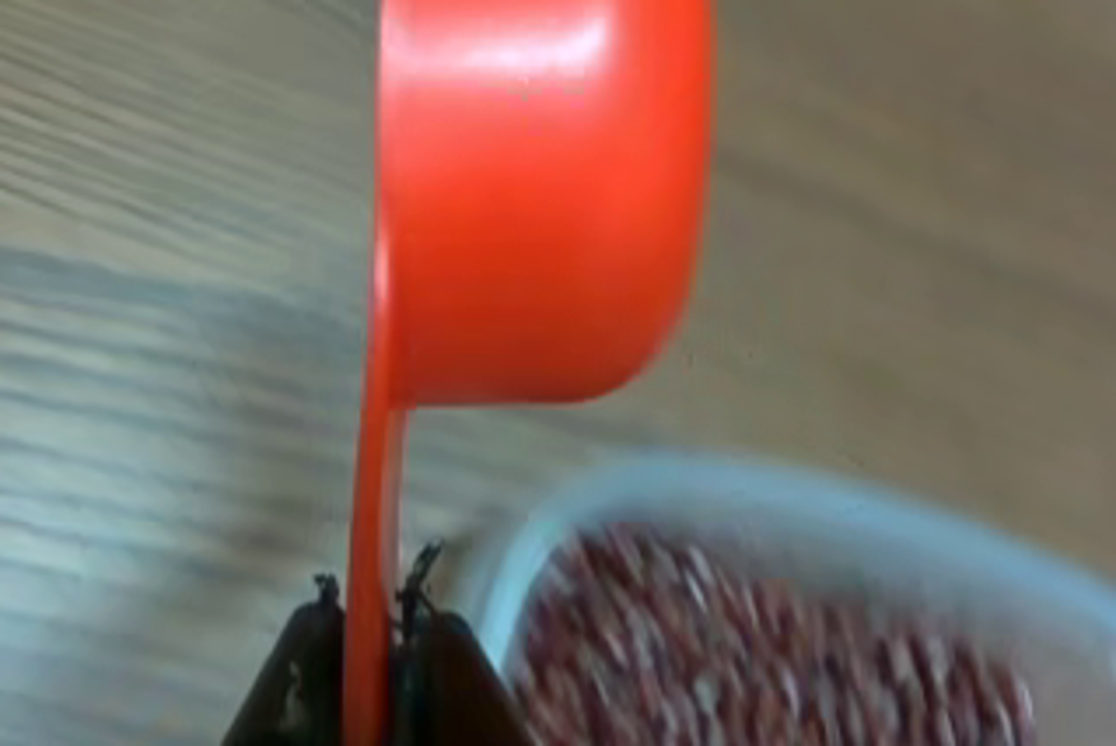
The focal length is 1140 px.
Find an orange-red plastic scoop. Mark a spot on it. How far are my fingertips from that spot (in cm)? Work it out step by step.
Where the fingertips would meet: at (404, 668), depth ~ 9.5 cm
Orange-red plastic scoop: at (544, 50), depth ~ 9.3 cm
Forward = object depth - fingertip depth = 9.3 - 9.5 = -0.2 cm
Right of the fingertips ~ 1.1 cm
Down from the fingertips ~ -5.1 cm
Total distance = sqrt(forward**2 + right**2 + down**2) = sqrt((-0.2)**2 + 1.1**2 + (-5.1)**2) = 5.2 cm
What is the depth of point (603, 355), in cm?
10.4
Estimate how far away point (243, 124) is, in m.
0.299
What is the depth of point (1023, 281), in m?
0.338
